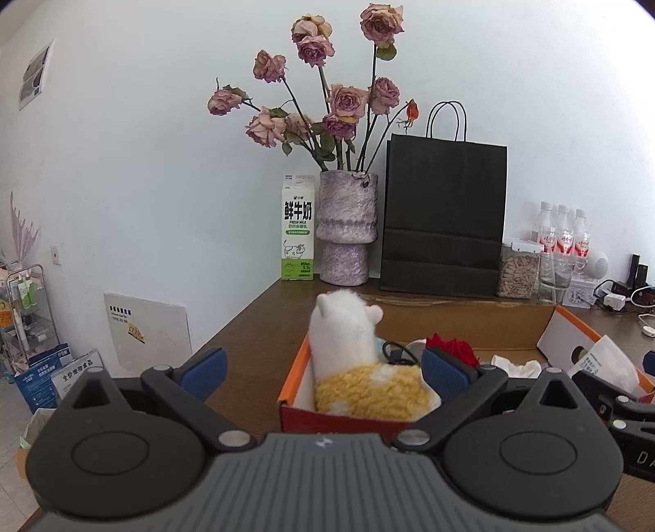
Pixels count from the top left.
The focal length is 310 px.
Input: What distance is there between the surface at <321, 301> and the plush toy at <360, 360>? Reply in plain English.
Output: The real-world distance between the surface at <321, 301> and the plush toy at <360, 360> is approximately 53 millimeters.
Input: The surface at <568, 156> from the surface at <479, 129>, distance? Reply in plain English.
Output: Measured in 3D, the distance from the surface at <568, 156> to the surface at <479, 129> is 274 millimeters.
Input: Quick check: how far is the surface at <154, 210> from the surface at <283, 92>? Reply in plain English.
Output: The estimated distance from the surface at <283, 92> to the surface at <154, 210> is 519 millimeters.
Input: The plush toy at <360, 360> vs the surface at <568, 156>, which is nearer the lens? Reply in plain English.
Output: Of the plush toy at <360, 360> and the surface at <568, 156>, the shallower in depth is the plush toy at <360, 360>.
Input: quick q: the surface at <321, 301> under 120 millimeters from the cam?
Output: No.
